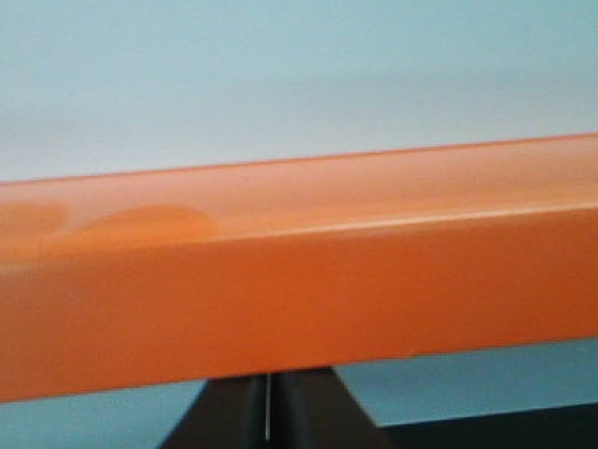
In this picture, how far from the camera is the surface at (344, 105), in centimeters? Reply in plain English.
Looks like 11.9 centimetres.
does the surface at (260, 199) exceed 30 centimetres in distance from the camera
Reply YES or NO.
NO
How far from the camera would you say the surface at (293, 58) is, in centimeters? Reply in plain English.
About 11.3 centimetres.
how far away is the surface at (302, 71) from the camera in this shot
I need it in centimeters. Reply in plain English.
About 11.5 centimetres.
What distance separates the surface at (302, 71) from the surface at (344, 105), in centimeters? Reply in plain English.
Roughly 1.0 centimetres.
